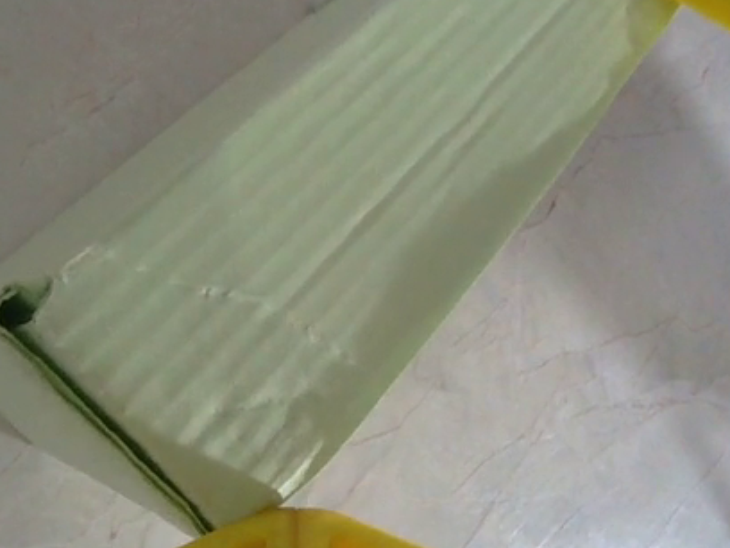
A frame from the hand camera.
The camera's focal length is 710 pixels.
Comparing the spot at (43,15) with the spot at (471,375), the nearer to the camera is the spot at (43,15).
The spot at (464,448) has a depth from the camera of 24.1 cm.
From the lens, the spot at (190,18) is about 19.6 cm away.
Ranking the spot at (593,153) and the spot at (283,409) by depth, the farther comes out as the spot at (593,153).
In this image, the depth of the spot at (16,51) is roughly 16.6 cm.
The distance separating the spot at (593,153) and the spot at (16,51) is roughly 22.3 cm.
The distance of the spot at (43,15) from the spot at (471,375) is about 17.2 cm.
